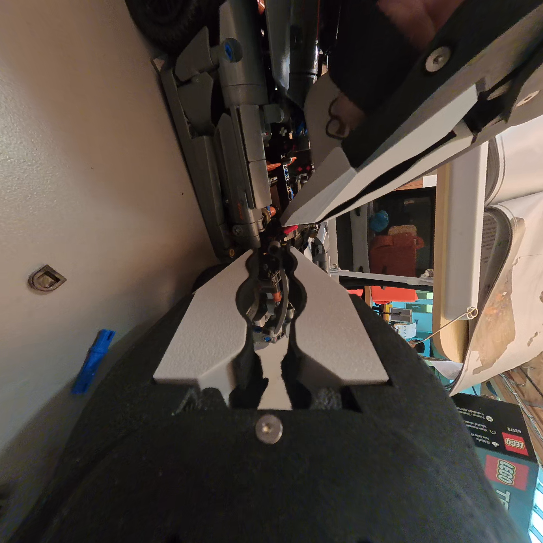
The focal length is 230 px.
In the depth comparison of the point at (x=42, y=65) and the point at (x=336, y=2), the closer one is the point at (x=42, y=65).
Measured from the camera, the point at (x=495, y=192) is 214 mm away.
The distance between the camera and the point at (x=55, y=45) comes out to 83 mm.
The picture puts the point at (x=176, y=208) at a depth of 129 mm.
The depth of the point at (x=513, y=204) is 221 mm.
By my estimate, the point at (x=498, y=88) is 76 mm from the camera.
